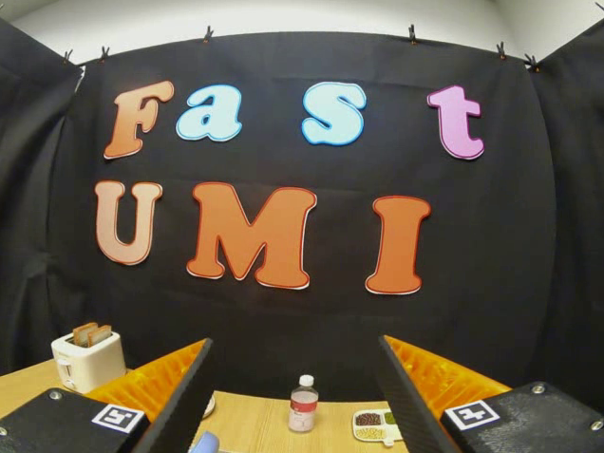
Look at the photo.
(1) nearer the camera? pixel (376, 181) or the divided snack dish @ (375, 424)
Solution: divided snack dish @ (375, 424)
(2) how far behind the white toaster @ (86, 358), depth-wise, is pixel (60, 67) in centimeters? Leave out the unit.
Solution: 36.4
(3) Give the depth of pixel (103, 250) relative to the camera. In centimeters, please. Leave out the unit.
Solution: 85.3
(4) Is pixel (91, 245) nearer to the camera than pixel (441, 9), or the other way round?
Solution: pixel (91, 245)
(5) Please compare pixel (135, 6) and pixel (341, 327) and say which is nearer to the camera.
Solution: pixel (341, 327)
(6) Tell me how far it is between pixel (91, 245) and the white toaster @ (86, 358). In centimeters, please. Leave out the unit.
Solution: 48.6
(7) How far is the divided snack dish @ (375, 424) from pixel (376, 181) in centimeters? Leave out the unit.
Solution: 68.6
